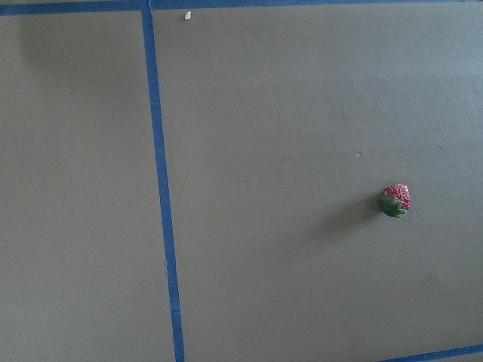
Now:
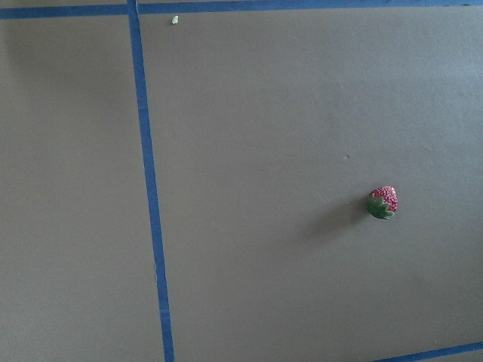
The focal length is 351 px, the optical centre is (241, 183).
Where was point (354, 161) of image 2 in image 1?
[366, 158]
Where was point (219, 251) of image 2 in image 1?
[230, 248]
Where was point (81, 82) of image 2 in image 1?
[93, 78]
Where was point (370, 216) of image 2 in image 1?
[382, 214]
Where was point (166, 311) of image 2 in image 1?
[176, 307]
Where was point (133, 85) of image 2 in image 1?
[145, 81]
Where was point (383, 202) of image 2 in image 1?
[396, 200]
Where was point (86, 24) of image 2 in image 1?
[99, 20]
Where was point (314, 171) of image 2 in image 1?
[326, 168]
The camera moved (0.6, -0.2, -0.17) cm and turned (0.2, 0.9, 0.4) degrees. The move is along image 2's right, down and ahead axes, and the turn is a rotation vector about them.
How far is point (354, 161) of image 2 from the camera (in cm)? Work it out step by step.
In image 1: (366, 158)
Lens distortion: small
Without the rotation = (366, 158) rotated by (-0.2, -0.9, -0.4) degrees = (360, 159)
Disparity in x = 360 − 354 = 6 px, too small to triangulate
Estimated depth ≈ 37.3 cm
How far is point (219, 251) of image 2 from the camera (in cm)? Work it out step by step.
In image 1: (230, 248)
Lens distortion: small
Without the rotation = (230, 248) rotated by (-0.2, -0.9, -0.4) degrees = (225, 249)
Disparity in x = 225 − 219 = 6 px, too small to triangulate
Estimated depth ≈ 36.0 cm
